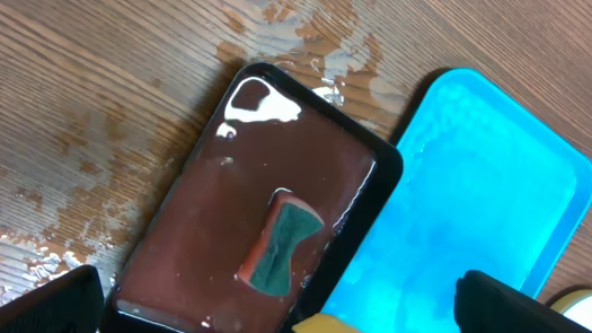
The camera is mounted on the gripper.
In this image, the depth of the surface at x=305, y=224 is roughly 35.5 cm.
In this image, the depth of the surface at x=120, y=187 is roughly 31.6 cm.
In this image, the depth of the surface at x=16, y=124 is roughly 28.1 cm.
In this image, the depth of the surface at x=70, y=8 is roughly 27.6 cm.
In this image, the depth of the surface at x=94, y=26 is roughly 28.4 cm.
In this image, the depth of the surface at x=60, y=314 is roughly 7.6 cm.
